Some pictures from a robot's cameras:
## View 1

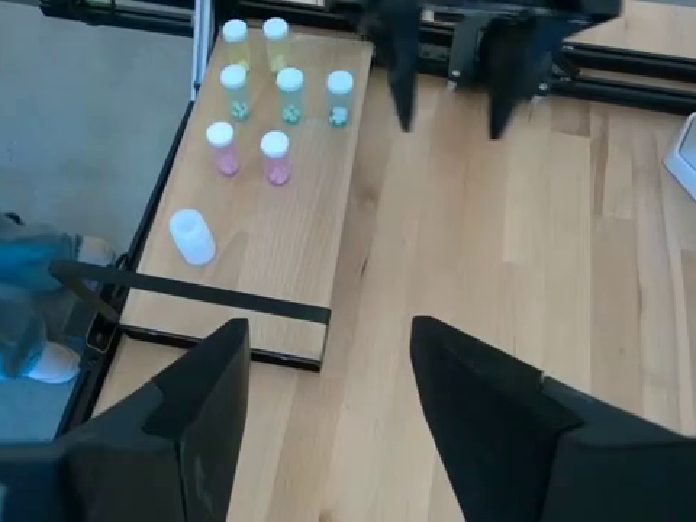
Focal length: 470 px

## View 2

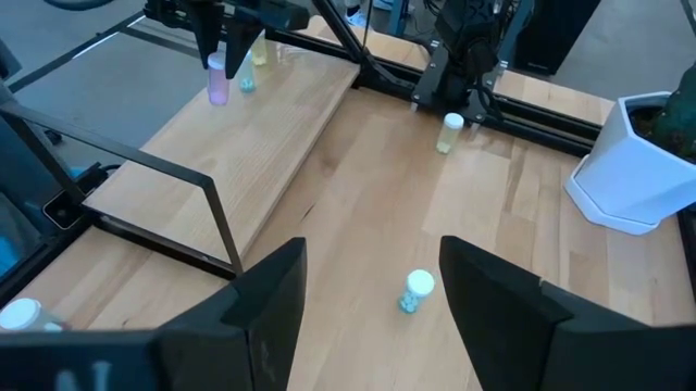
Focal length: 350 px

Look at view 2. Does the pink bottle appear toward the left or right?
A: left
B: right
A
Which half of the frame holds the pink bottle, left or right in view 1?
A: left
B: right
A
